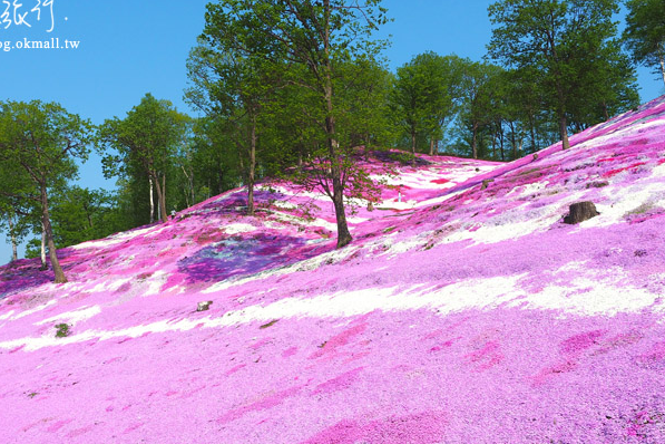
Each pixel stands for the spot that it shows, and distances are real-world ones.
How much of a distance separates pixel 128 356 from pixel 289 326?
6180mm

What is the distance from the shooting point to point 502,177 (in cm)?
2805

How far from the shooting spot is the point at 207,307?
57.2 ft

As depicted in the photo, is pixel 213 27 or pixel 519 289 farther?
pixel 213 27

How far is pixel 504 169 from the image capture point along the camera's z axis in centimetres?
4691

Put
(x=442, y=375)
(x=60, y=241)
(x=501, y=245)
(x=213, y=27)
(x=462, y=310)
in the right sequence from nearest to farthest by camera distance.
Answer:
(x=442, y=375), (x=462, y=310), (x=501, y=245), (x=213, y=27), (x=60, y=241)

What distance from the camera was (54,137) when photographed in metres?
33.6

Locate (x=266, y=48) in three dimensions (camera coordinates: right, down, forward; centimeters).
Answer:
(-414, -1074, 2574)

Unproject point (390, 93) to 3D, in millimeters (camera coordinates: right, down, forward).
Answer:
(8642, -19711, 65115)

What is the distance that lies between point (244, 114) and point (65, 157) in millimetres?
16155

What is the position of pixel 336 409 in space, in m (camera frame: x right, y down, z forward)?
(0.05, 2.85, 6.38)

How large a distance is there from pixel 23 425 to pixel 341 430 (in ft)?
29.0

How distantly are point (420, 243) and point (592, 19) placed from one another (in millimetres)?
35953

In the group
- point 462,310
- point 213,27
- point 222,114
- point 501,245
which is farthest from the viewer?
point 222,114

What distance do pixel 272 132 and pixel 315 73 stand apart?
4912 millimetres

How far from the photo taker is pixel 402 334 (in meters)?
8.97

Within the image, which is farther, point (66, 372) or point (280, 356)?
point (66, 372)

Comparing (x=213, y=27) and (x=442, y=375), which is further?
(x=213, y=27)

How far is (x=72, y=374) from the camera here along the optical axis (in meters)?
13.4

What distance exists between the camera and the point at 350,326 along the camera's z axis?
1052cm

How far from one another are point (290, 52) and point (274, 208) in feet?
61.0

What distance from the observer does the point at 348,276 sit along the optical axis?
15.9 meters

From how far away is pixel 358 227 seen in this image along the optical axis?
33.1 metres
